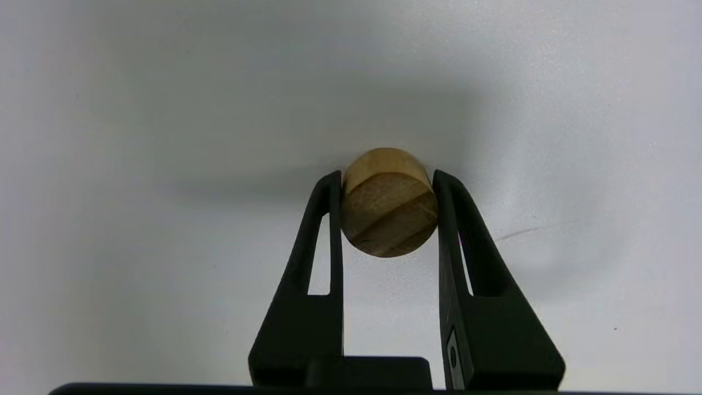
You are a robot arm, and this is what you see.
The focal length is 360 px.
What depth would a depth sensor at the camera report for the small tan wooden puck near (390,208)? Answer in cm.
10.9
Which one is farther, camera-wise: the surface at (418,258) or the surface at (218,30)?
surface at (418,258)
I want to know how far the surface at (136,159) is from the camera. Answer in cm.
12.7
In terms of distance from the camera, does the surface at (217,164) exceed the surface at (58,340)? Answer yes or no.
no
